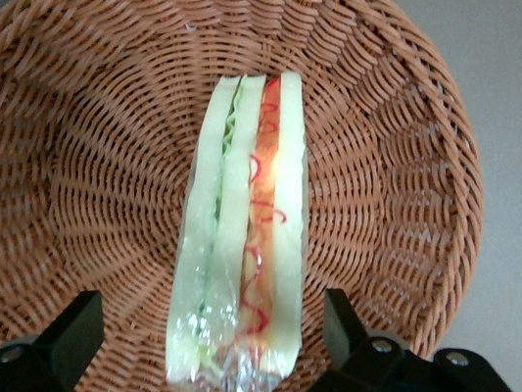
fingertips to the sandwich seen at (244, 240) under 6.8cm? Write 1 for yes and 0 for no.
1
